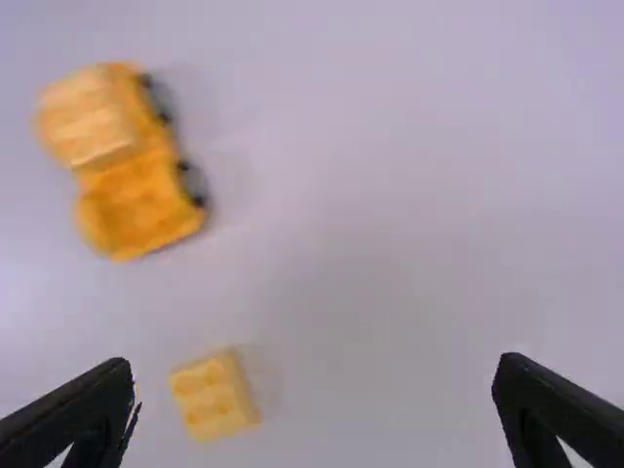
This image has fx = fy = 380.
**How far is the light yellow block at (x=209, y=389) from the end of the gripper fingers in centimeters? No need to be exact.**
~13 cm

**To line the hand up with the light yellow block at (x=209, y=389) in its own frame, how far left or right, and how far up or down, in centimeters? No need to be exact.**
left 6 cm, then down 9 cm

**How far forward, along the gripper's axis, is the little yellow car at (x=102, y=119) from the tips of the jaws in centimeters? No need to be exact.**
~11 cm

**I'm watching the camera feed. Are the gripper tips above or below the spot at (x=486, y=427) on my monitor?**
above

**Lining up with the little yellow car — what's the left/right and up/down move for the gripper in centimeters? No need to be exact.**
left 10 cm, then up 5 cm

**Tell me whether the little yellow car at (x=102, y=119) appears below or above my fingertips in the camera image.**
above

